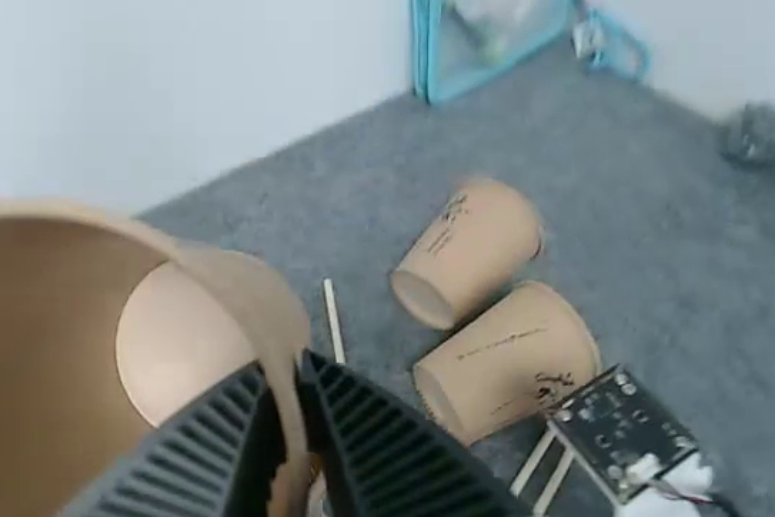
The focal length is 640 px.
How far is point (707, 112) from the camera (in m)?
0.552
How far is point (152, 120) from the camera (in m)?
0.486
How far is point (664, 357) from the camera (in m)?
0.387
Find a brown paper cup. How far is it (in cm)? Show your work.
Position in the image: (485, 234)
Edges: (408, 310), (522, 196)
Size in pixels = √((522 - 408)² + (310 - 196)²) = 161 px
Physical size ≈ 10.0 cm
Depth = focal length × physical size / size in pixels = 640 × 10.0 / 161 = 39.8 cm
